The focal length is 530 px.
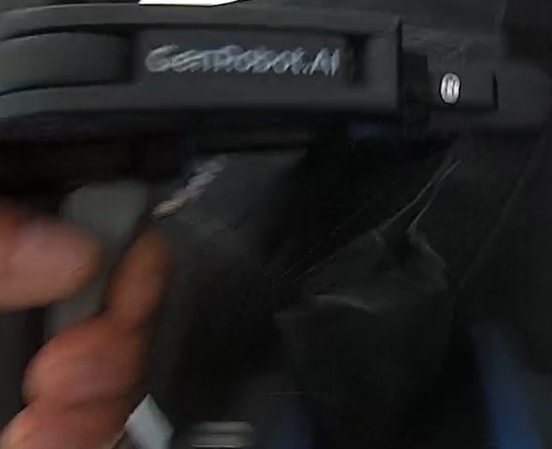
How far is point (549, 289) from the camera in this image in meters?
0.118

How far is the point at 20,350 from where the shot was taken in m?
0.108

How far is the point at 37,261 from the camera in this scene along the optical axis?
0.317 ft

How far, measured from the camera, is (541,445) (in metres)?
0.066

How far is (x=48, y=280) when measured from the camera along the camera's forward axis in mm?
98

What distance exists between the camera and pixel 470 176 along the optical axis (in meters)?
0.141

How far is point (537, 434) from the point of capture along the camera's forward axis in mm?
68
